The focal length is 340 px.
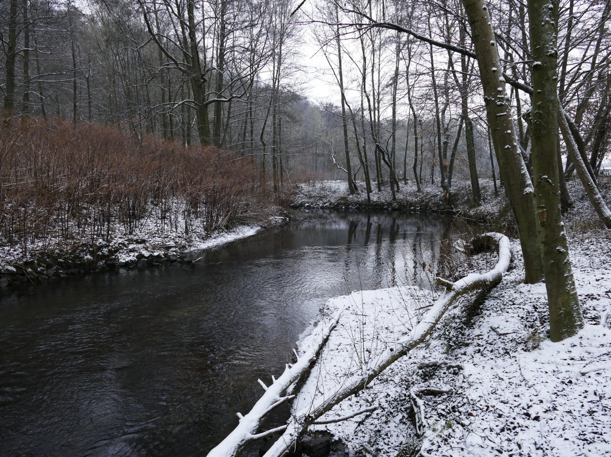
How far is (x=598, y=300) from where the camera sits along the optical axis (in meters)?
3.39

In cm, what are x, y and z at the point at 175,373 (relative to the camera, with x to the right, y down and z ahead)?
(-185, 205, 486)

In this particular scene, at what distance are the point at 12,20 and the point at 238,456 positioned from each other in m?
18.8

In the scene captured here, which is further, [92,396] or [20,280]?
[20,280]

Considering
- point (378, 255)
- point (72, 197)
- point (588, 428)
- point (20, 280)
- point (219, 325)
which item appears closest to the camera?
point (588, 428)

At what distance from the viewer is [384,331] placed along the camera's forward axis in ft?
17.0

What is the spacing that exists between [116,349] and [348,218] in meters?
19.5

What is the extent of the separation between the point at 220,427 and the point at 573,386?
131 inches

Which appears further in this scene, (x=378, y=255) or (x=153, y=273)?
(x=378, y=255)

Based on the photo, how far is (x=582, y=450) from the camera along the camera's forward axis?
203 centimetres

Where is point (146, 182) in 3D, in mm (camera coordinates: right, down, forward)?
(-5680, -1624, 12219)

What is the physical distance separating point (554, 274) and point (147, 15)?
20.7m

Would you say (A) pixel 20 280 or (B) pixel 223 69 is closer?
(A) pixel 20 280

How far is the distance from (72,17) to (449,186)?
23.1 m

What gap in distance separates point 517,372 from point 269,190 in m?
19.3

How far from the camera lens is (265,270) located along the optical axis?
33.9 ft

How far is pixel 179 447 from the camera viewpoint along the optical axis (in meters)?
3.53

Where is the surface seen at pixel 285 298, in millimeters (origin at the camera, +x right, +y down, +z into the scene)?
(-460, 1613, 7844)

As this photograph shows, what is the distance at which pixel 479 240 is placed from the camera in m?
7.50

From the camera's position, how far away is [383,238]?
49.9ft

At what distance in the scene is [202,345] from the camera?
5.64m

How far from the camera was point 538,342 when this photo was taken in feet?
10.1

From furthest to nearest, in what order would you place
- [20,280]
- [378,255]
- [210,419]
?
[378,255] → [20,280] → [210,419]
